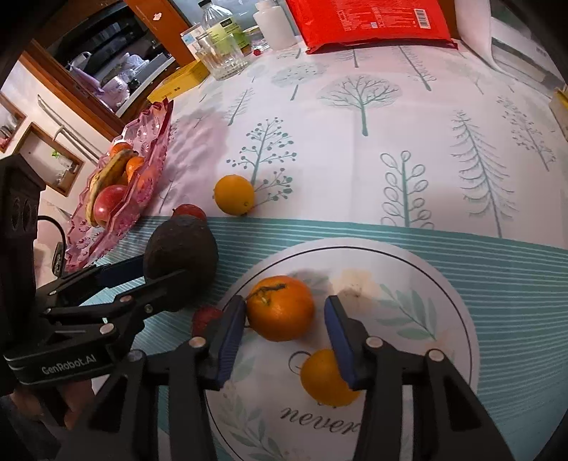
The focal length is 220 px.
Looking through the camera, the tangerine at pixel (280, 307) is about 10.8 cm away.
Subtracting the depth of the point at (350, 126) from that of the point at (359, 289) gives -4.8 cm.
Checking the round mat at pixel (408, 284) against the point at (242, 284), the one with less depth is the round mat at pixel (408, 284).
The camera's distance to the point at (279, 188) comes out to 17.8 cm.
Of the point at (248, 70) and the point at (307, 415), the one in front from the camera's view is the point at (307, 415).
